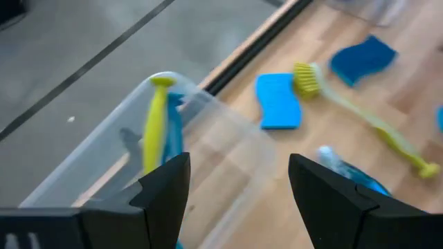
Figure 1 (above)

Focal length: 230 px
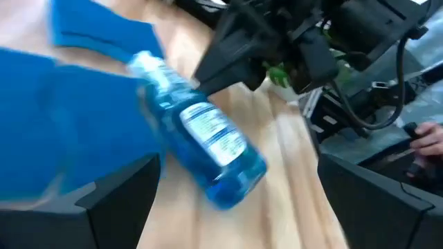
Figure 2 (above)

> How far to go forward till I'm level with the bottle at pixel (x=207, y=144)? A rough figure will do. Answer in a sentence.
Measured along the approach axis, the fingertips are short of the bottle at pixel (x=207, y=144) by 7 cm.
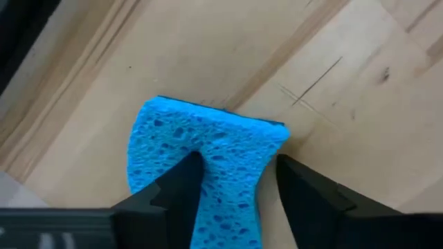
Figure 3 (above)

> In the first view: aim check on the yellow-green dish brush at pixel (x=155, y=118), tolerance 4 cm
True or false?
False
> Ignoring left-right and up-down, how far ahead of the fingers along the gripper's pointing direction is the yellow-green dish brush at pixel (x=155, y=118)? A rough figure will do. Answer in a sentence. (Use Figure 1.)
The yellow-green dish brush at pixel (x=155, y=118) lies ahead of the gripper tips, along the gripper axis, by 14 cm.
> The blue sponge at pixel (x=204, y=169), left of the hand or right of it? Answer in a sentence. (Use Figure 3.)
Aligning the TCP with the blue sponge at pixel (x=204, y=169) requires a shift to the left.
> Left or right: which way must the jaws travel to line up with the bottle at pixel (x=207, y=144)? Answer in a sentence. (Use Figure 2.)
The bottle at pixel (x=207, y=144) lies to the gripper's left.
